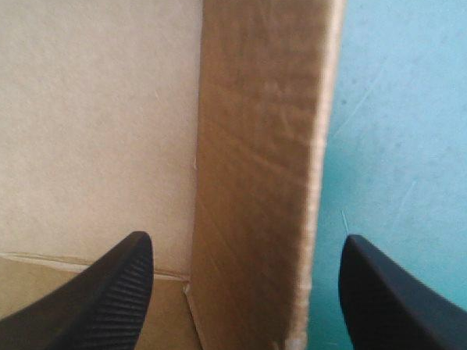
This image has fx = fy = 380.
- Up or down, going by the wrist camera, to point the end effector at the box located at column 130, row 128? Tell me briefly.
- Up, as the camera sees it.
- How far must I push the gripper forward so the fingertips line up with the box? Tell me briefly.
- 7 cm or so.
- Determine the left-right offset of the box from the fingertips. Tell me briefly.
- Close to 5 cm to the left.
